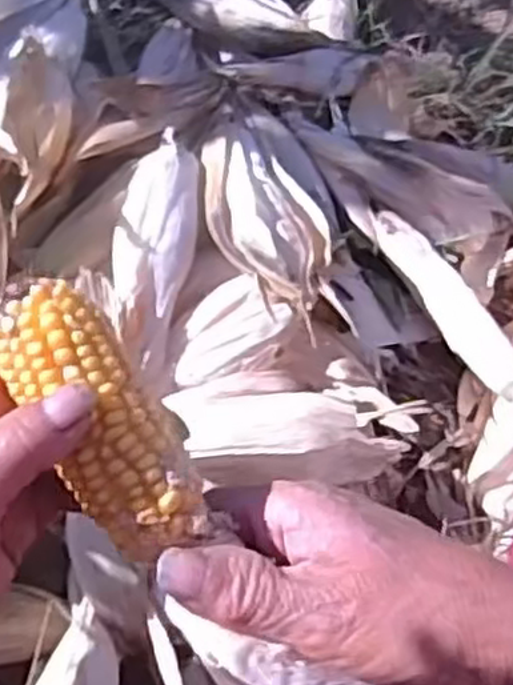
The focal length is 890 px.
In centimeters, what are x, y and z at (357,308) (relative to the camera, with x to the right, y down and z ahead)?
(9.7, -3.4, 84.7)

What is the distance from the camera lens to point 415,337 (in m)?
0.841

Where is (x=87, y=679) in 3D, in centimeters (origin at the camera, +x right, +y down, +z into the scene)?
(-11.8, 23.3, 64.6)

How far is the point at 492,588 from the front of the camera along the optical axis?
29.8 cm

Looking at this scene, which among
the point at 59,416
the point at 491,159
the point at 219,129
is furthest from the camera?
the point at 491,159

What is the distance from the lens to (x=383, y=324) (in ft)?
2.768

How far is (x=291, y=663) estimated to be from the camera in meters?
0.310

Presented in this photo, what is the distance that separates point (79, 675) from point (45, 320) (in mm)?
426

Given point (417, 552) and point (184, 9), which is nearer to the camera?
point (417, 552)

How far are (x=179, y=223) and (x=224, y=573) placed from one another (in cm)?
50.4

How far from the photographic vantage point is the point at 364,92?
35.47 inches

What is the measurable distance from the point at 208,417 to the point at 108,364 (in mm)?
425

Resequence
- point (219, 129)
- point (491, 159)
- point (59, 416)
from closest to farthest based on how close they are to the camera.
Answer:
point (59, 416)
point (219, 129)
point (491, 159)

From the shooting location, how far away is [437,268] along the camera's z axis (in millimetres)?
816

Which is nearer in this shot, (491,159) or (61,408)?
(61,408)

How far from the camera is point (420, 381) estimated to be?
849 mm

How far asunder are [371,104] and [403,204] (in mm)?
129

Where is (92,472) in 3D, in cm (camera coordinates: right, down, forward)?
(-5.4, 4.2, 29.9)

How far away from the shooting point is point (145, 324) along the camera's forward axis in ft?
2.458

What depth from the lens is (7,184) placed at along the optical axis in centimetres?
80.9

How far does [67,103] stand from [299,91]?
24.0cm

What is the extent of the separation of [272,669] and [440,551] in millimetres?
69

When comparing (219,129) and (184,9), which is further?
(184,9)
